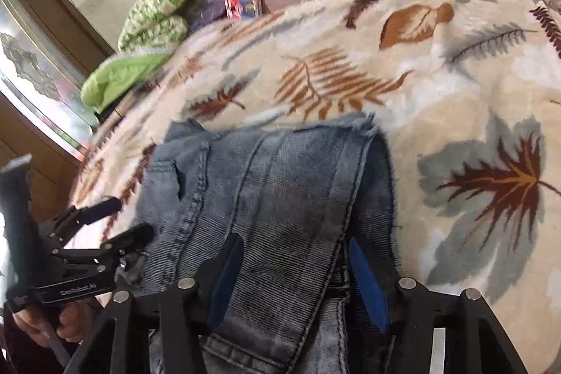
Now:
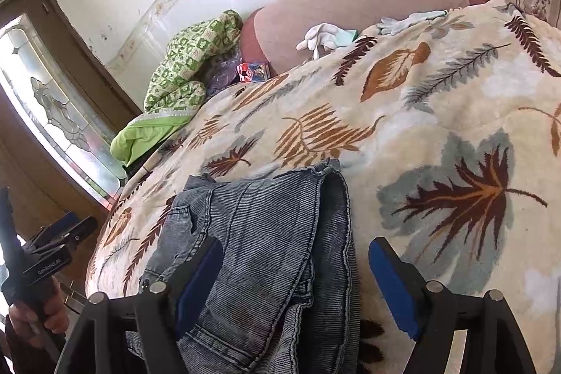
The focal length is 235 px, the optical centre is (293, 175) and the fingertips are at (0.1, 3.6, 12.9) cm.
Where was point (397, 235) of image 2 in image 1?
[441, 215]
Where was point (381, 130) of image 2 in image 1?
[416, 87]
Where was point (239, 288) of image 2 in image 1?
[258, 281]
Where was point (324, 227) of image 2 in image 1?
[361, 201]
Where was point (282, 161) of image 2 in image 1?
[287, 106]
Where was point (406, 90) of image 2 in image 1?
[438, 48]
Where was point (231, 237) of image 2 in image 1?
[240, 210]
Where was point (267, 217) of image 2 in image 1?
[293, 186]
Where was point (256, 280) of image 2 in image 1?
[280, 269]
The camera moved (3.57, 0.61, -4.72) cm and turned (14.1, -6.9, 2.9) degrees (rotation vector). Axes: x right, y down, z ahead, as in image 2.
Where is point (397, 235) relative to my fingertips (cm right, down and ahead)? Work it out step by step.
Same point in image 1: (441, 215)
Lens distortion: too large to triangulate
Depth by eye ≈ 15.2 cm
Right of the camera ≈ 7.4 cm
Down from the camera ≈ 4.3 cm
Offset = (right, down, depth) − fingertips = (7.4, 4.3, 15.2) − (0.1, 3.6, 12.9) = (7.3, 0.7, 2.3) cm
Is that point where the fingertips would close? no
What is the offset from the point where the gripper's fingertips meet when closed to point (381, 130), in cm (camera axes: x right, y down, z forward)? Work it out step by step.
Same point in image 1: (416, 87)
Lens distortion: too large to triangulate
Depth by eye ≈ 22.1 cm
Right of the camera ≈ 8.8 cm
Down from the camera ≈ -4.5 cm
Offset = (right, down, depth) − fingertips = (8.8, -4.5, 22.1) − (0.1, 3.6, 12.9) = (8.7, -8.1, 9.2) cm
Is that point where the fingertips would close? no
